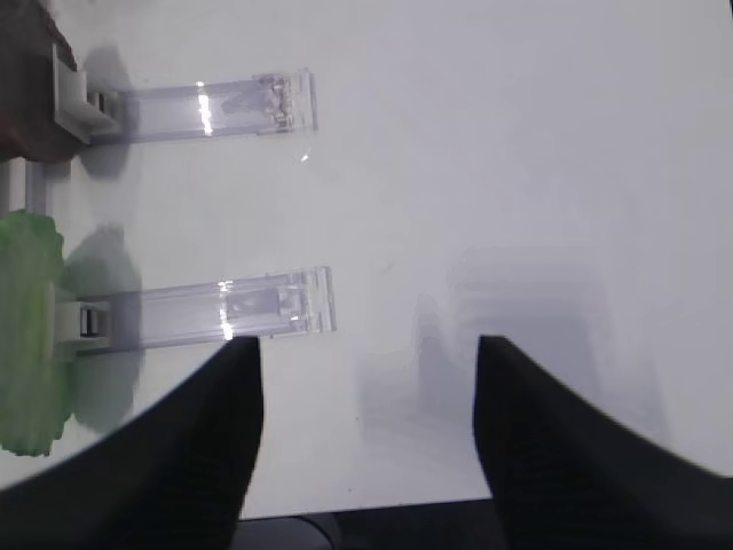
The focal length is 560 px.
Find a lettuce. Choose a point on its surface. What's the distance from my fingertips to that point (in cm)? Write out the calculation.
Where the fingertips would meet: at (367, 371), depth ≈ 12.2 cm
Lettuce: at (25, 332), depth ≈ 25.6 cm
Ahead = object depth - fingertip depth = 25.6 - 12.2 = 13.4 cm
Right of the fingertips ≈ -15.6 cm
Down from the fingertips ≈ 0.9 cm
Total distance = sqrt(ahead^2 + right^2 + down^2) = sqrt(13.4^2 + (-15.6)^2 + 0.9^2) = 20.6 cm
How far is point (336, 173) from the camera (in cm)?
34.4
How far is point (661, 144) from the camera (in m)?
0.343
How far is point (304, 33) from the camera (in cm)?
35.9
